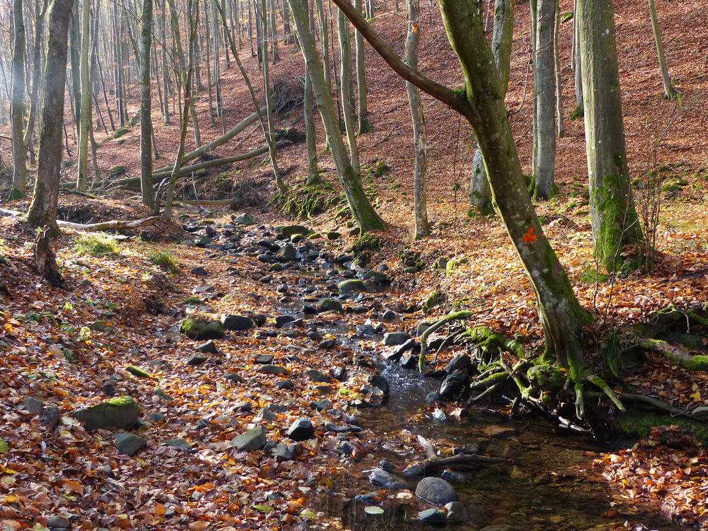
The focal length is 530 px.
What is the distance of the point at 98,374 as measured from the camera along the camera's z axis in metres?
6.12

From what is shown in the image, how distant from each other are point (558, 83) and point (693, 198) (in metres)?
6.21

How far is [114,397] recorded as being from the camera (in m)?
5.50

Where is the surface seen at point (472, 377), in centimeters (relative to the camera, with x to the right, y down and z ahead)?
(160, 151, 717)

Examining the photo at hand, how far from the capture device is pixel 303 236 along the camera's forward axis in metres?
16.2

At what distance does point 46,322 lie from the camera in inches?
265

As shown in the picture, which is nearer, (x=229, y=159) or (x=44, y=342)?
(x=44, y=342)

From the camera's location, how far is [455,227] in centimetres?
1242

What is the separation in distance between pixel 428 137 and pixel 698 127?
27.7 feet

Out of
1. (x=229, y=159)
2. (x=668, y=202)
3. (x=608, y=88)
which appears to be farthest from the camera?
(x=229, y=159)

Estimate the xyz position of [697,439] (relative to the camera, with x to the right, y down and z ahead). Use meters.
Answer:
(3.20, 1.63, 4.99)

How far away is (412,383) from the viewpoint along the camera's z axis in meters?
7.58

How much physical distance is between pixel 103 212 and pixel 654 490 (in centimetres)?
1411

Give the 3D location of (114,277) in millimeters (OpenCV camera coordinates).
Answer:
(-4238, 202, 9355)

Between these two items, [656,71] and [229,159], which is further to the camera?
[229,159]

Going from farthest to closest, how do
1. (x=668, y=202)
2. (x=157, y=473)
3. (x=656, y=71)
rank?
(x=656, y=71) > (x=668, y=202) > (x=157, y=473)

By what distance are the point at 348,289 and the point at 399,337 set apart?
3.16 m

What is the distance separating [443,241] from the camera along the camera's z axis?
39.1ft

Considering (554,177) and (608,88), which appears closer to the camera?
(608,88)

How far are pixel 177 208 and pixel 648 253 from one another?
17722 mm

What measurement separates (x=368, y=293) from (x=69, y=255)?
5.86 meters

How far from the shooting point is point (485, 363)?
722cm

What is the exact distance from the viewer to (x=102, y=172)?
25082 millimetres
